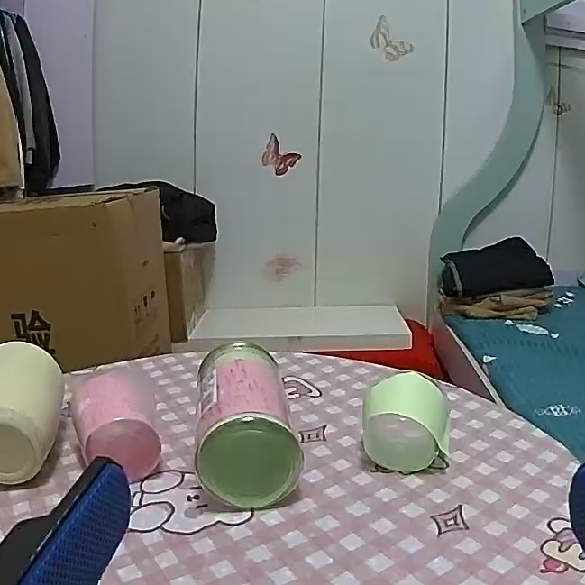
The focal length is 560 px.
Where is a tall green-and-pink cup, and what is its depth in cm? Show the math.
Position in the image: (246, 425)
Edges: (196, 426), (292, 426)
Size in pixels = 292 - 196 = 96 px
True size ≈ 5.9 cm
Distance = focal length × true size / size in pixels = 560 × 5.9 / 96 = 34.4 cm
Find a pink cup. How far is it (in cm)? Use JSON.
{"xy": [115, 416], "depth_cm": 33.8}
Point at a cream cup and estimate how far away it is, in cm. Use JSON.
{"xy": [12, 412], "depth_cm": 31.9}
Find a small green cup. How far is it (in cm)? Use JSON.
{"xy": [405, 423], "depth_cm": 36.0}
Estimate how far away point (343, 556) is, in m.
0.292
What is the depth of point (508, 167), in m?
1.700
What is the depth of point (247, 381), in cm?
36.5
